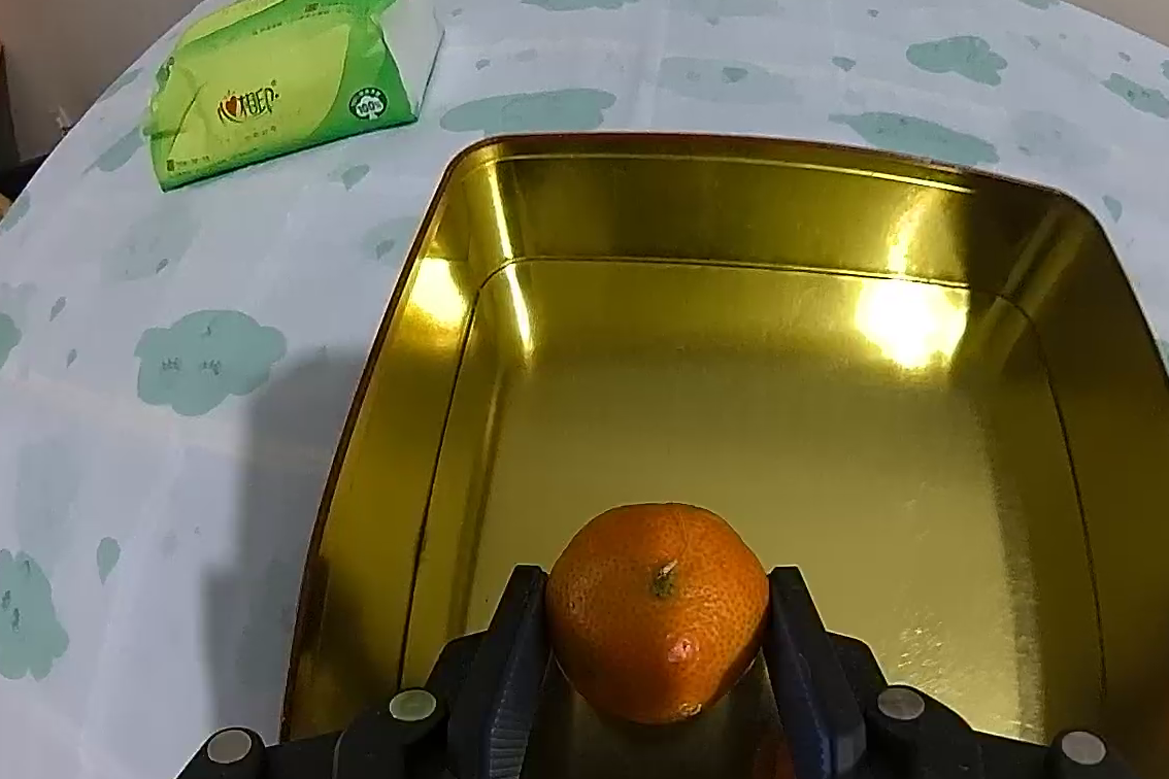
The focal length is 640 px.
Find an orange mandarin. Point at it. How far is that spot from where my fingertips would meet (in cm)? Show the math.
Where the fingertips would meet: pixel (657, 588), depth ≈ 13.1 cm
Orange mandarin: pixel (656, 610), depth ≈ 9.9 cm
Ahead = object depth − fingertip depth = 9.9 − 13.1 = -3.2 cm
Right of the fingertips ≈ 0.0 cm
Down from the fingertips ≈ -0.5 cm
Straight-line distance = √(ahead² + right² + down²) = √((-3.2)² + 0.0² + (-0.5)²) = 3.2 cm
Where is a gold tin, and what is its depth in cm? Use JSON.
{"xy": [765, 298], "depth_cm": 18.1}
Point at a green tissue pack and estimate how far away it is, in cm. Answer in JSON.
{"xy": [290, 71], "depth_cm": 18.9}
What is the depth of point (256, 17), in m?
0.18
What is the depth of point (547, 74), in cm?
24.6
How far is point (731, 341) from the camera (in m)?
0.17
